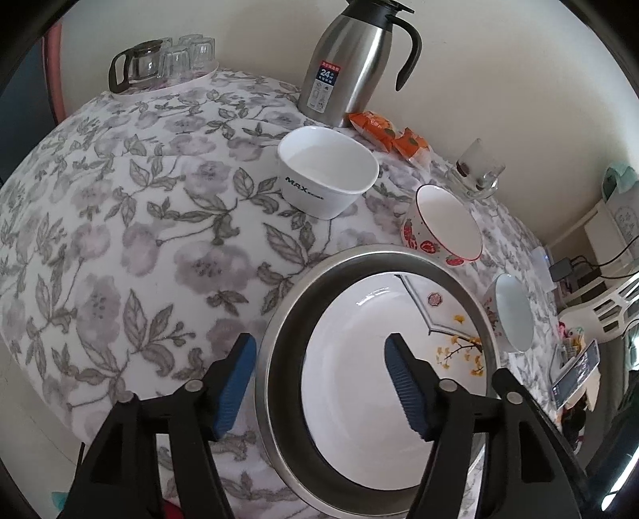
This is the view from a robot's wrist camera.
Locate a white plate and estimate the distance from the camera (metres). (360, 399), 0.175 m
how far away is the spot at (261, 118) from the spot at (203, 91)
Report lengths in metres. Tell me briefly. Best guess: 0.172 m.
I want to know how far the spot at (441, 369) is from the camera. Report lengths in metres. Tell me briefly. 0.198 m.
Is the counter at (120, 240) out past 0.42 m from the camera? Nope.
